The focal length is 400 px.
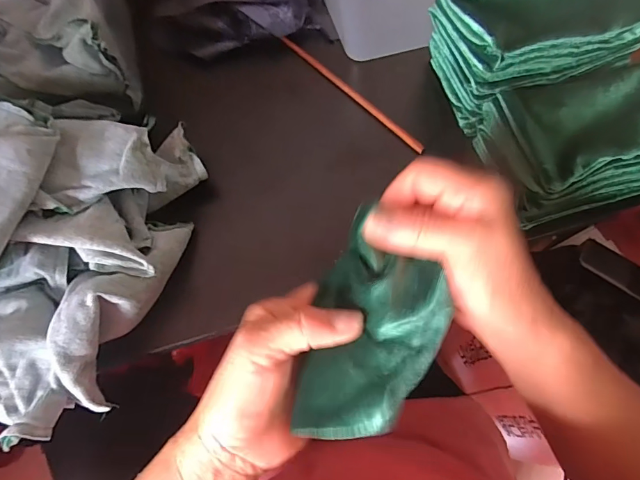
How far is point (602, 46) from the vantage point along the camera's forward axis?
0.328 m

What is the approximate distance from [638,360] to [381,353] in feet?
1.698

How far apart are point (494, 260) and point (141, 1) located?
1.517 feet

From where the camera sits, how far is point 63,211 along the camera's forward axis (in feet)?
1.033

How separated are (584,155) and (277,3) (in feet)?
1.072

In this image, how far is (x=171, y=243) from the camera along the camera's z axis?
1.108 feet

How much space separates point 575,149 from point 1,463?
53.67 inches

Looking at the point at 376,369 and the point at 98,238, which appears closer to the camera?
the point at 376,369

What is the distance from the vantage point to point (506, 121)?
1.026 ft

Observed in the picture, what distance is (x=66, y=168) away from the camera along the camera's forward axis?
327 mm

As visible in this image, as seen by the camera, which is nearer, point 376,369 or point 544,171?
point 376,369

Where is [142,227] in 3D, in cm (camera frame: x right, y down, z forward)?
(-13.7, -0.9, 33.9)

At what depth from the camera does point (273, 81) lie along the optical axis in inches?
16.83

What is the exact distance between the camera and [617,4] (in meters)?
0.326

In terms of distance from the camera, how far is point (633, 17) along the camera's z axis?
0.317 metres

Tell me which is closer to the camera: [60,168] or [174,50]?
[60,168]

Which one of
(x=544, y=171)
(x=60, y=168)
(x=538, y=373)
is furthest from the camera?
(x=60, y=168)

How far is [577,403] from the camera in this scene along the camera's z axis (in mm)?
239

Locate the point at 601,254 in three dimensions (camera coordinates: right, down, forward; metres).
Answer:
(0.425, 0.023, 0.562)

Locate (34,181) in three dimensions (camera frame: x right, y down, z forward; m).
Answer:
(-0.194, -0.040, 0.306)

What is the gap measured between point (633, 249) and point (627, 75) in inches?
36.75

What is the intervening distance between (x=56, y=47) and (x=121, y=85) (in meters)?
0.049

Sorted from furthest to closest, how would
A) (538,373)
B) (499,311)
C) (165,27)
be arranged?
(165,27)
(538,373)
(499,311)
